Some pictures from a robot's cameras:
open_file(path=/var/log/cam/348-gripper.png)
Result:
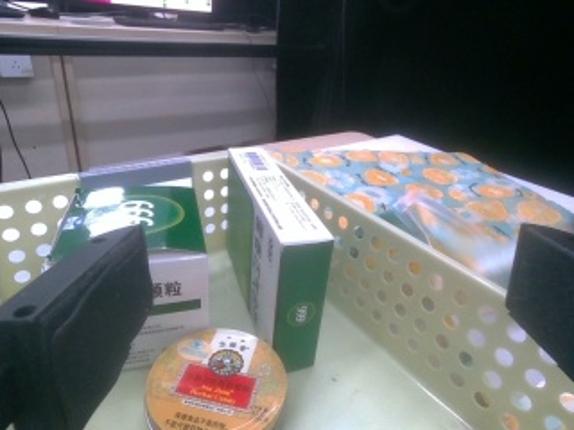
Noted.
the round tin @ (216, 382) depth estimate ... 194 millimetres
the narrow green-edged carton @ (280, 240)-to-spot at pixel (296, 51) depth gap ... 1223 millimetres
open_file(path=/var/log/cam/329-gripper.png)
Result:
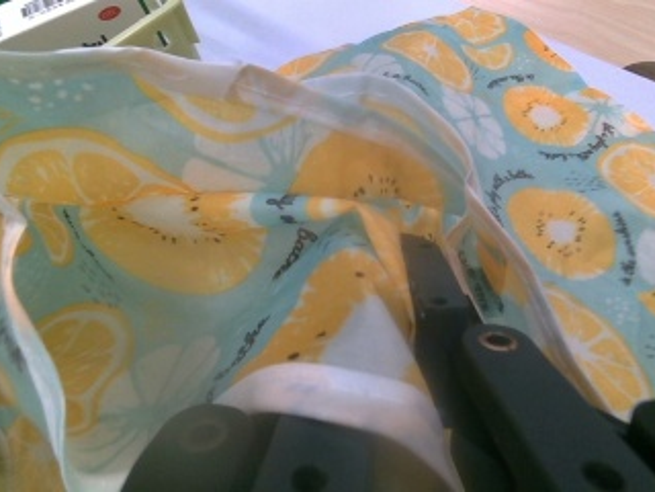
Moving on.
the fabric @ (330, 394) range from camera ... 62 millimetres
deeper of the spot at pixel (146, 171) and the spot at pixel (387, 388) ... the spot at pixel (146, 171)
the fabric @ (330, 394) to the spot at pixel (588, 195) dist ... 179 millimetres
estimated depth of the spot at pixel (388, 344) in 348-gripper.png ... 249 millimetres
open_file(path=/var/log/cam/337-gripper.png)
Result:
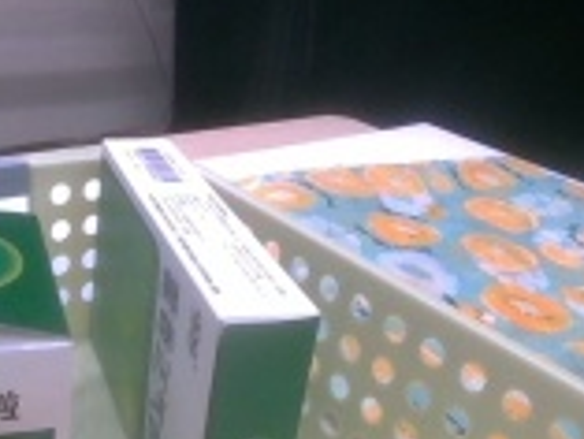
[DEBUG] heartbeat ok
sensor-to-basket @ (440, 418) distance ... 253 millimetres
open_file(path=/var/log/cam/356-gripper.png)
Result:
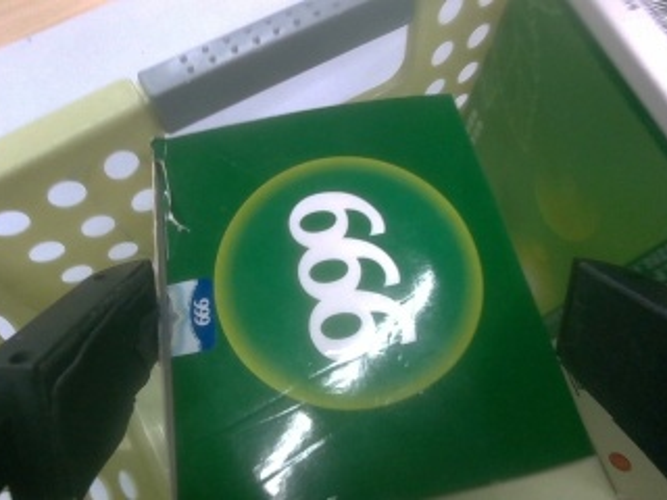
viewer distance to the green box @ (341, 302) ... 88 millimetres
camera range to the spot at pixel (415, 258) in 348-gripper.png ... 220 millimetres
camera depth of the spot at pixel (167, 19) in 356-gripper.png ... 229 millimetres
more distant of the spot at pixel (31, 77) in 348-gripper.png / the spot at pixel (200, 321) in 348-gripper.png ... the spot at pixel (31, 77) in 348-gripper.png
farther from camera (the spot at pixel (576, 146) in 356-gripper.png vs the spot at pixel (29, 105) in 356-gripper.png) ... the spot at pixel (29, 105) in 356-gripper.png
